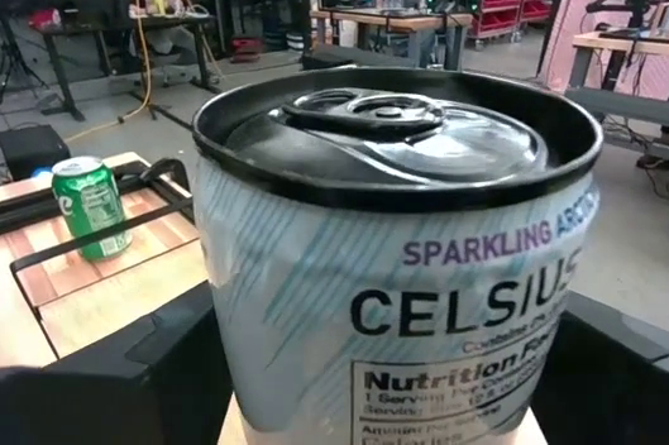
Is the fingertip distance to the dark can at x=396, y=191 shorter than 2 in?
No
